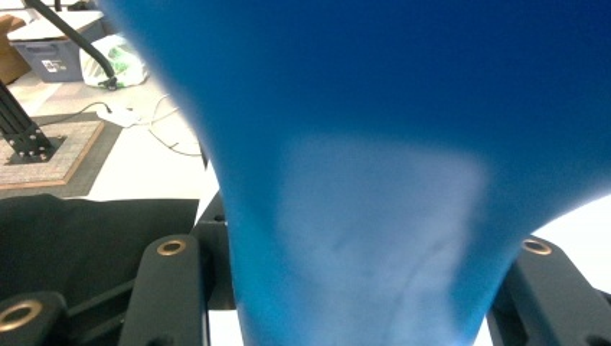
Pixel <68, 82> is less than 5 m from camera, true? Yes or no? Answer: yes
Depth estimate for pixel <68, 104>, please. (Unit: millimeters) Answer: 2025 mm
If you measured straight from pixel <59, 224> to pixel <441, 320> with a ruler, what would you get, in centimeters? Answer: 47.0 cm
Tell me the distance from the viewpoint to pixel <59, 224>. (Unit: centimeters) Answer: 39.2 cm
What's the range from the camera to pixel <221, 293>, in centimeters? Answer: 8.3 cm
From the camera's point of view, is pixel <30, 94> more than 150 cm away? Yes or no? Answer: yes
